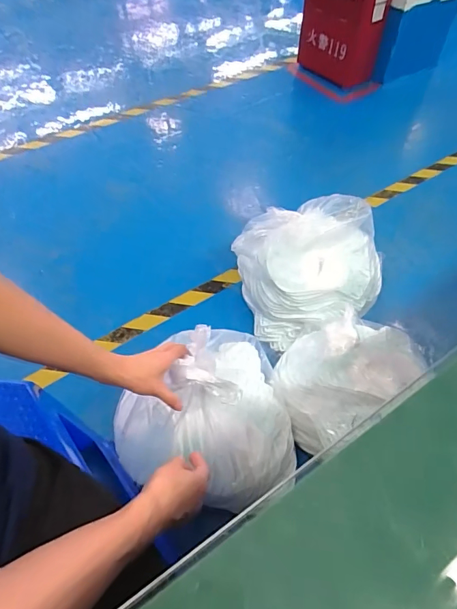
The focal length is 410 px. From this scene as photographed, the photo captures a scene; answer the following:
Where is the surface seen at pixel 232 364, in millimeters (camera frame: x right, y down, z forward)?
(8, 126, 873)

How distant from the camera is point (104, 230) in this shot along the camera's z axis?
55.96 inches

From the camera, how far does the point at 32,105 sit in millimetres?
1791

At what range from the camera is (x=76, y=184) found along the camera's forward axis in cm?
154.3

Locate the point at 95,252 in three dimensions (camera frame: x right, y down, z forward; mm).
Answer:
(-447, -175, 1388)

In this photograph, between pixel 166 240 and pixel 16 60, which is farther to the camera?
pixel 16 60

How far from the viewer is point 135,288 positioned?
134.4 centimetres

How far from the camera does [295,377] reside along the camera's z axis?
0.91 m

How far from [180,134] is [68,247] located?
0.69m

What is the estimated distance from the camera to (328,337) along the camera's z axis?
880mm

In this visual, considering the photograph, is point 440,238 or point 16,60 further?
point 16,60

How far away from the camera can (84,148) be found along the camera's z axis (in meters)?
1.64

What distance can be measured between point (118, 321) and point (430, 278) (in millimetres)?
995

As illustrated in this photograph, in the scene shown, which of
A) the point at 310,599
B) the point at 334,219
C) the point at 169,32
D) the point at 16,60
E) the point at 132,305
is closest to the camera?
the point at 310,599

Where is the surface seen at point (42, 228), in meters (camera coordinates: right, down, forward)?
(-0.639, -0.261, 1.423)

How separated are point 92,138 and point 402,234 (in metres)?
1.23

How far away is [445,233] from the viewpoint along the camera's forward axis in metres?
1.38

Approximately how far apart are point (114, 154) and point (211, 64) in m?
0.88

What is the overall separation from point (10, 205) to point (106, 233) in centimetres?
37.4

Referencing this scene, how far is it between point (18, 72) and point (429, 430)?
2.35m

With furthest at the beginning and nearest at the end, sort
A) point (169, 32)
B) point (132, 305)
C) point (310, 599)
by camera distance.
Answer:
point (169, 32) > point (132, 305) > point (310, 599)

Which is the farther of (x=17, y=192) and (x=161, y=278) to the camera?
(x=17, y=192)

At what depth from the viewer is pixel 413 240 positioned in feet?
4.51
